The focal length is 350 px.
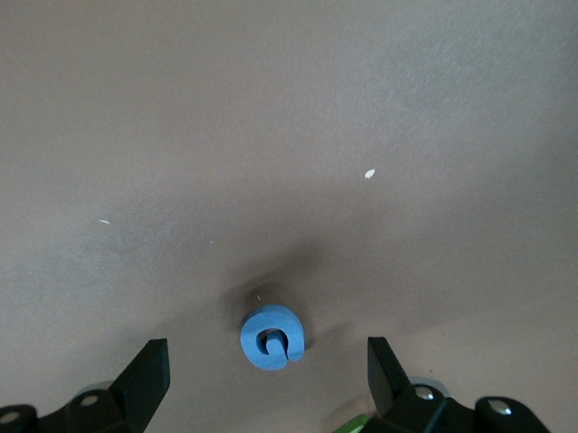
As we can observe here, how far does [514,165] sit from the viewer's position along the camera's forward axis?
0.16m

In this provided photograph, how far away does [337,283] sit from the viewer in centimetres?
17.6

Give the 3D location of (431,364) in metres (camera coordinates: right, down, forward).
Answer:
(0.072, 0.076, 0.178)

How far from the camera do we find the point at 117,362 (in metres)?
0.19

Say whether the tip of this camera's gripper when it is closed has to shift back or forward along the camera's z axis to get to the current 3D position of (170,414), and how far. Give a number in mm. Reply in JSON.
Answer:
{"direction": "forward", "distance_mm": 30}

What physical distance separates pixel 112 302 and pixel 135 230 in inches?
1.68

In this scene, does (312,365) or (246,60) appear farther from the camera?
(312,365)

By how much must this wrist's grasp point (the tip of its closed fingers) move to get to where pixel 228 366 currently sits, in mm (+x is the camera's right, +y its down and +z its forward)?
(-23, 20, 23)

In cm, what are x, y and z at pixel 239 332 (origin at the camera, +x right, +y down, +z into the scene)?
(-2.7, 6.0, 18.3)

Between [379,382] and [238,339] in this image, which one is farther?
[238,339]

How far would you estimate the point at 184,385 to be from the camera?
0.19 meters

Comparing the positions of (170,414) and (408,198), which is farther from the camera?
(170,414)

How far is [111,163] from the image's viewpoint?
0.17m

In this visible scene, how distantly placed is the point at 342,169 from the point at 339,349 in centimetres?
9.3

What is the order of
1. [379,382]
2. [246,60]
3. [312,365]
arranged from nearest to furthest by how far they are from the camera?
[379,382] → [246,60] → [312,365]

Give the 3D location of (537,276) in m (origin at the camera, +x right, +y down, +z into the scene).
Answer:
(0.120, 0.028, 0.168)

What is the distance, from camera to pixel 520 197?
0.535 feet

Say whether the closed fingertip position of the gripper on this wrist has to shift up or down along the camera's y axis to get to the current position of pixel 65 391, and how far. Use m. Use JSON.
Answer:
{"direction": "down", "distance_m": 0.038}

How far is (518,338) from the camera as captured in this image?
0.569ft

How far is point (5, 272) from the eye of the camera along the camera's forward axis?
0.19 m

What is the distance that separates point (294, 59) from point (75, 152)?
119 mm

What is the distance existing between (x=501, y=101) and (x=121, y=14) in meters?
0.18

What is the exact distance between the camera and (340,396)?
18.5 centimetres

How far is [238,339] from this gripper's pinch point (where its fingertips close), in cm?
2.7

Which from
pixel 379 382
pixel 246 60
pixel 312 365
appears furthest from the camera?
pixel 312 365

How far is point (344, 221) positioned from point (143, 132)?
10.8cm
